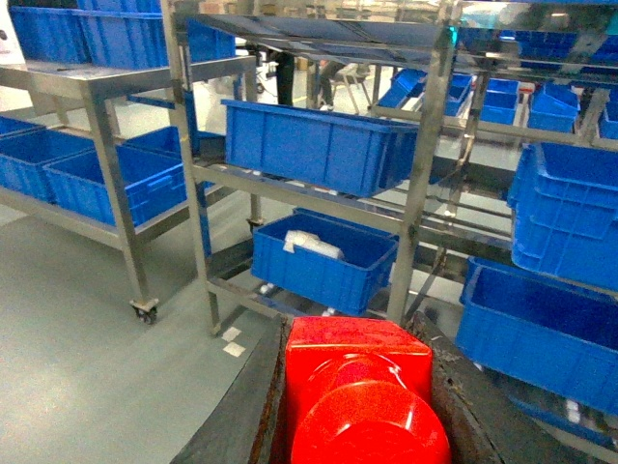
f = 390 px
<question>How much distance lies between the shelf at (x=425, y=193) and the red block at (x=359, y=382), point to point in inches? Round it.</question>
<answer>About 31 in</answer>
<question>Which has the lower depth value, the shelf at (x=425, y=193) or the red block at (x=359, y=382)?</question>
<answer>The red block</answer>
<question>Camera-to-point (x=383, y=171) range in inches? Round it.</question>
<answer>About 38 in</answer>
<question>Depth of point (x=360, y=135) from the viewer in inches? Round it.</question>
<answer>About 35 in</answer>
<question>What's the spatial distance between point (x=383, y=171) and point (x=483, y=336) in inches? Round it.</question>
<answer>About 20 in</answer>
